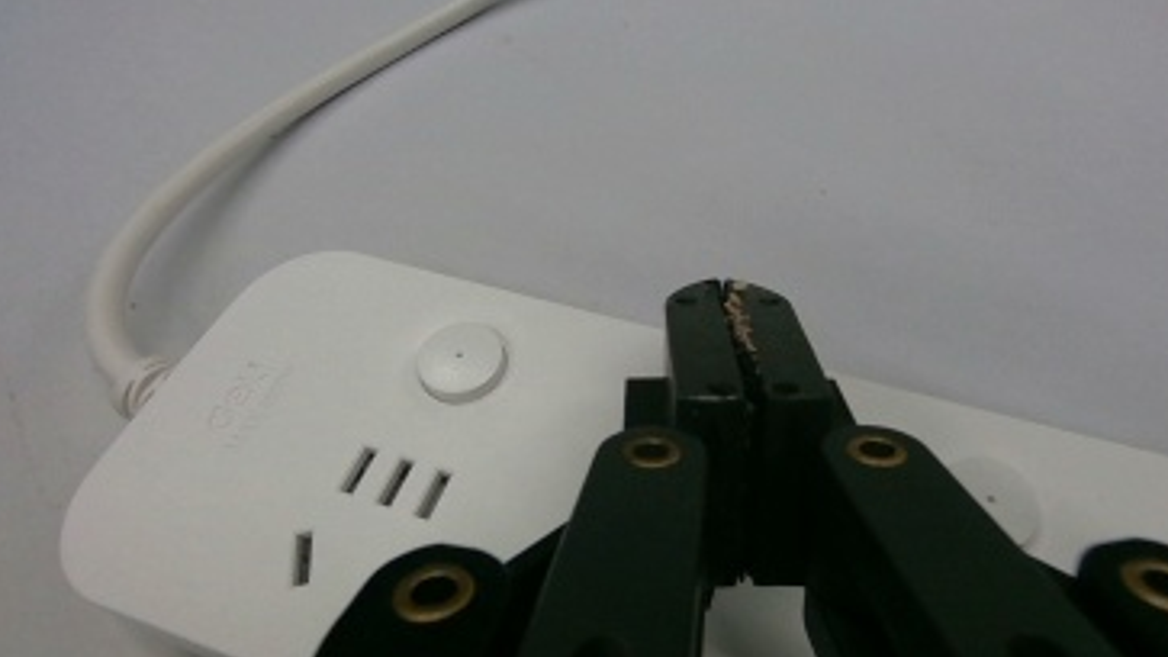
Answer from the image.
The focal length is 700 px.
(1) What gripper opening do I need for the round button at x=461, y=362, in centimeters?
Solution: 1.5 cm
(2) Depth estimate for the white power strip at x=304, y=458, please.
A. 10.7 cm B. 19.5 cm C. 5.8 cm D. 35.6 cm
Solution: A. 10.7 cm
